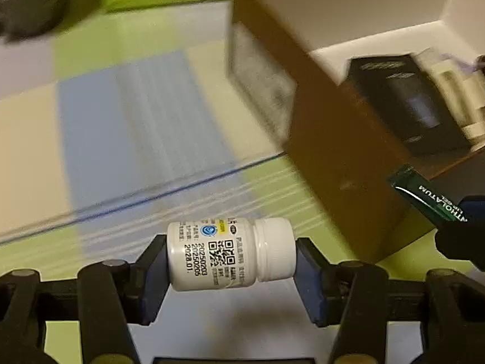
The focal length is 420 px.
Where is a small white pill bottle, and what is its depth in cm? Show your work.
Pixel: (216, 252)
Endpoints: (229, 218), (234, 287)
Size in pixels = sqrt((234 - 229)**2 + (287 - 218)**2) = 69 px
Real size ~ 2.5 cm
Distance = focal length * real size / size in pixels = 420 * 2.5 / 69 = 15.2 cm
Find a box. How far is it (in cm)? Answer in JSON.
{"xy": [309, 17], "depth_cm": 41.7}
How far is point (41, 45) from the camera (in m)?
0.450
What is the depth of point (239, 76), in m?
0.397
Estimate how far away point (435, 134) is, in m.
0.327
